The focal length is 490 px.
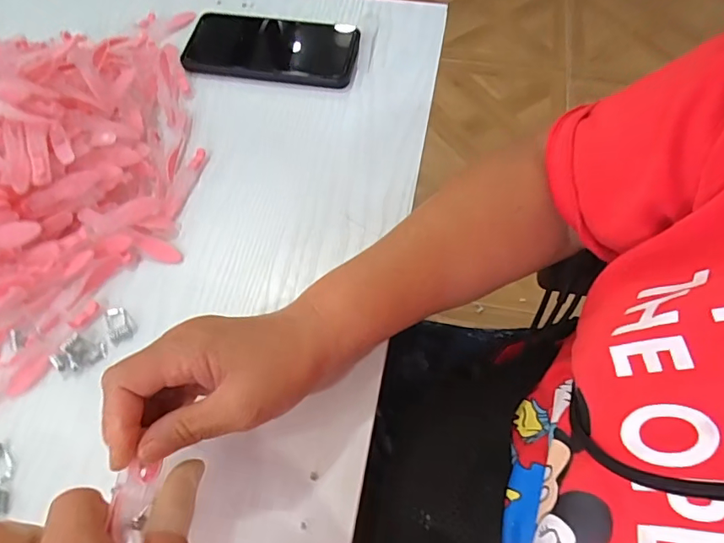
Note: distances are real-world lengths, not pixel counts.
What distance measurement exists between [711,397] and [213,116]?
40.6 centimetres

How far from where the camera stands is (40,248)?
352 millimetres

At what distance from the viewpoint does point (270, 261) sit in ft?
1.21

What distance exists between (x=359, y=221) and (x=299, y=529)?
215mm

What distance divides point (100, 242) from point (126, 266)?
24 mm

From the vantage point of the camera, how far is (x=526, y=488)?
30.6 centimetres

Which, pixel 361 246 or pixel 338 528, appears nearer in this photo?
pixel 338 528

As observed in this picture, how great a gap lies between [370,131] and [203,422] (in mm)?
276

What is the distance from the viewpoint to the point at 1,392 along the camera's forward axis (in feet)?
1.06

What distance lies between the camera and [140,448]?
244mm

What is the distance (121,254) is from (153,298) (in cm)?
4.3

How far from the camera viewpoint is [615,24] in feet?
4.47

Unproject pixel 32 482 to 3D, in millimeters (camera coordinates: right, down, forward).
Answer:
(-202, 130, 303)

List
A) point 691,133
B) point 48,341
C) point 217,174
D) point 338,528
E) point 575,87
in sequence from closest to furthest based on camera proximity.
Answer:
point 691,133, point 338,528, point 48,341, point 217,174, point 575,87

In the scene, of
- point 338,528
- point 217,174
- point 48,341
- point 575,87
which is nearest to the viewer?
point 338,528

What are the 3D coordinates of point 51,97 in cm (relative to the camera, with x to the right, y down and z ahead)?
(-24.2, -13.6, 38.5)

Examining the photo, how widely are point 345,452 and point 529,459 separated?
0.12 meters

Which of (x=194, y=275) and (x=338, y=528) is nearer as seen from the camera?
(x=338, y=528)

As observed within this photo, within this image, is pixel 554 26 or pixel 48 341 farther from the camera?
pixel 554 26

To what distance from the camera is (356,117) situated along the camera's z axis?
0.43 m

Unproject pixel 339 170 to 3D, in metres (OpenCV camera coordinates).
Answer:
(-0.018, -0.082, 0.403)

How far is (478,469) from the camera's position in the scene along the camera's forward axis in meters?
0.33

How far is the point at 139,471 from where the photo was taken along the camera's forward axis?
0.816 feet
